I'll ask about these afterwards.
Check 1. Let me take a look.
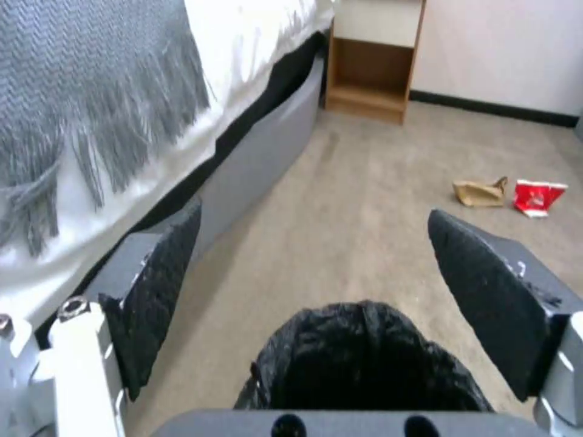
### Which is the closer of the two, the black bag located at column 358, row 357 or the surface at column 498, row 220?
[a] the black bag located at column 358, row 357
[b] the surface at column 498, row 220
[a] the black bag located at column 358, row 357

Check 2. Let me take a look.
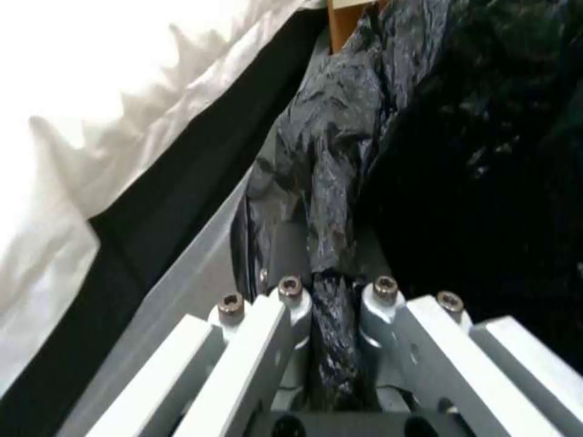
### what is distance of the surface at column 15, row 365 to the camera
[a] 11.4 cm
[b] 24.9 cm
[b] 24.9 cm

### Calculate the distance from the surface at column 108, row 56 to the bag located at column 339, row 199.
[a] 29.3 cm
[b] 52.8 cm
[a] 29.3 cm

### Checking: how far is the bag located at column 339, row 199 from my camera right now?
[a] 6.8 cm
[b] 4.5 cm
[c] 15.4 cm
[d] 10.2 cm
[d] 10.2 cm

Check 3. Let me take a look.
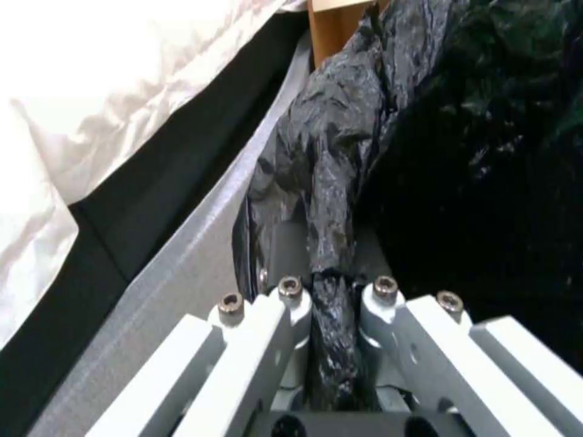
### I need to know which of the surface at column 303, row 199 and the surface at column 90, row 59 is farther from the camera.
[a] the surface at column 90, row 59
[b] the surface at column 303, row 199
[a] the surface at column 90, row 59

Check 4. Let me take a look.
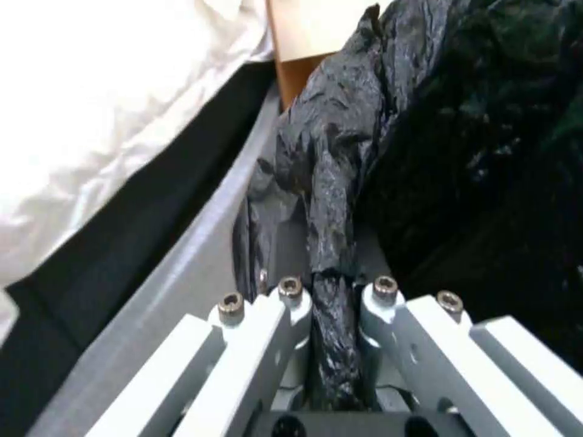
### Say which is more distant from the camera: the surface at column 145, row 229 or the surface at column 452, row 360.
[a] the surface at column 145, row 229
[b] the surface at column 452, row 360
[a] the surface at column 145, row 229

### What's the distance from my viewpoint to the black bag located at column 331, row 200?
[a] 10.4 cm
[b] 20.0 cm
[a] 10.4 cm

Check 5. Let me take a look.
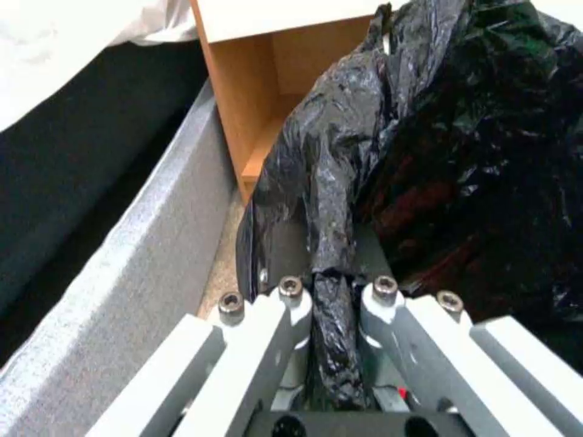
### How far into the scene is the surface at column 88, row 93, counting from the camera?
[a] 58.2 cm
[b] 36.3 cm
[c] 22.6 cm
[b] 36.3 cm

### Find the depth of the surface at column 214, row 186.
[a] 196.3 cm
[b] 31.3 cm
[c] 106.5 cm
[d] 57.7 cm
[d] 57.7 cm

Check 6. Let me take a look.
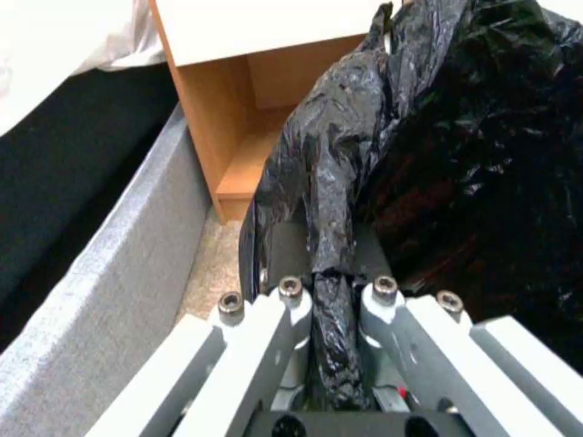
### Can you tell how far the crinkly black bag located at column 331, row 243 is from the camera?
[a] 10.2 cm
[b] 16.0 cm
[a] 10.2 cm

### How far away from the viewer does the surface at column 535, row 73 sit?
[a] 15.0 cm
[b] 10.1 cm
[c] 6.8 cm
[a] 15.0 cm

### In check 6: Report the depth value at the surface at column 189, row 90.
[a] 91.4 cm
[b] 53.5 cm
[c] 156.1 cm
[b] 53.5 cm

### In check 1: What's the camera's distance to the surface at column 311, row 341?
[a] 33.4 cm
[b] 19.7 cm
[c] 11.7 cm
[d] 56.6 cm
[a] 33.4 cm

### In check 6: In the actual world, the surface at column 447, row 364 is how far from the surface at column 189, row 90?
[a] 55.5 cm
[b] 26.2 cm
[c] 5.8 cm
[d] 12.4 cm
[a] 55.5 cm

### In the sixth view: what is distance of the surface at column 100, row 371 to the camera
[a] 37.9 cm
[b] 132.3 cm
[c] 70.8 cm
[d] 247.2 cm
[a] 37.9 cm

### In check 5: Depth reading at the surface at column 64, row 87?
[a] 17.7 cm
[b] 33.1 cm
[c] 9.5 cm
[b] 33.1 cm

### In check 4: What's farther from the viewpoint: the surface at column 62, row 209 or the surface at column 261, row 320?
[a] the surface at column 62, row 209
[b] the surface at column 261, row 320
[a] the surface at column 62, row 209

